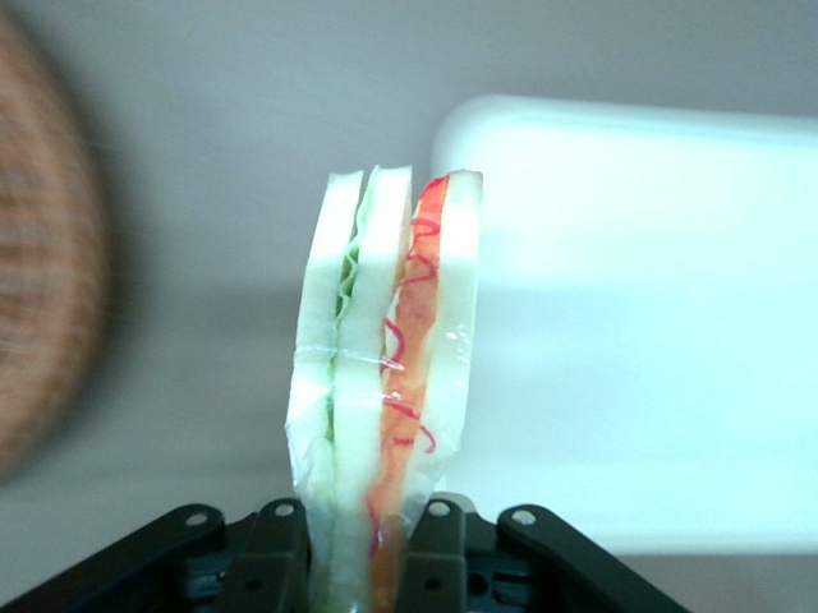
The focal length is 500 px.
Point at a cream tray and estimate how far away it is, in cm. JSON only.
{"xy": [638, 332], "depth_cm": 29.1}
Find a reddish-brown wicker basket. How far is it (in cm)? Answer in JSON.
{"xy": [45, 332], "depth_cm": 23.5}
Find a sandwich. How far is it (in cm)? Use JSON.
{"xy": [382, 385], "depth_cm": 13.0}
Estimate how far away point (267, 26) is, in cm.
24.3
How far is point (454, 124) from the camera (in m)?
0.26
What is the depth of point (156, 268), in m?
0.26
